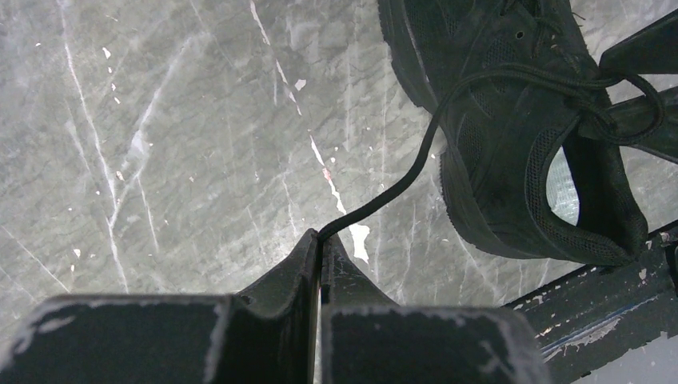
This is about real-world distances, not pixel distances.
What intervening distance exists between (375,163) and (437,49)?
0.095m

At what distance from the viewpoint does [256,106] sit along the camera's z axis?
9.82 inches

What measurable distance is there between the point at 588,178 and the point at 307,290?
0.203 metres

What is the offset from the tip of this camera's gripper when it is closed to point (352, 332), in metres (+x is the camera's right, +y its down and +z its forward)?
(0.007, -0.005, -0.117)

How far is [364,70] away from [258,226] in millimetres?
143

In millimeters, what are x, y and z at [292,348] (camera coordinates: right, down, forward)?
(-7, 25, 55)

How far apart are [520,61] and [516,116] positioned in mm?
29

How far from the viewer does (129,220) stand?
254 millimetres

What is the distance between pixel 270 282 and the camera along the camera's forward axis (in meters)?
0.088

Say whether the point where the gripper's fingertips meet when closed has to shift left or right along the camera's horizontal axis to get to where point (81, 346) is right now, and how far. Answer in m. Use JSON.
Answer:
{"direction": "left", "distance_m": 0.017}

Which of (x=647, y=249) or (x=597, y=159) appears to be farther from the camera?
(x=647, y=249)

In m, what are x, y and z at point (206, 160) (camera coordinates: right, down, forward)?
(-0.096, -0.025, 0.253)

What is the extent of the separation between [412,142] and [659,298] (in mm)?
315

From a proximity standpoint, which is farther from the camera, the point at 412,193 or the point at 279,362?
the point at 412,193

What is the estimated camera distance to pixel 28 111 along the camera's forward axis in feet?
0.746

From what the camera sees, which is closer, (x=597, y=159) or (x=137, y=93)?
(x=597, y=159)

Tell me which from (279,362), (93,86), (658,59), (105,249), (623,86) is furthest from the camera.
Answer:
(623,86)

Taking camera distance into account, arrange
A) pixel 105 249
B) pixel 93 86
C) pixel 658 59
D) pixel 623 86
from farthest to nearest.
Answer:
pixel 623 86 → pixel 105 249 → pixel 93 86 → pixel 658 59

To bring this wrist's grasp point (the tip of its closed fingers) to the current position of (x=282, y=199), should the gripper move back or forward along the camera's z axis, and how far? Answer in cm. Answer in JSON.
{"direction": "forward", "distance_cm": 11.9}

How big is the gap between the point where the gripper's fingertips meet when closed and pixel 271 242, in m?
0.135

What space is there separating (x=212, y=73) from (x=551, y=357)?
0.402 m

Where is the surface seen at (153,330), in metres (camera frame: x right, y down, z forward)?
(-0.017, 0.013, 0.032)

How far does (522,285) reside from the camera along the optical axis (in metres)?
0.322

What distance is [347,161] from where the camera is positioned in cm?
26.9

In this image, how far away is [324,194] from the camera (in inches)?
10.71

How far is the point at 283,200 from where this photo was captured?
10.57 inches

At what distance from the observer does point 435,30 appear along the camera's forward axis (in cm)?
20.8
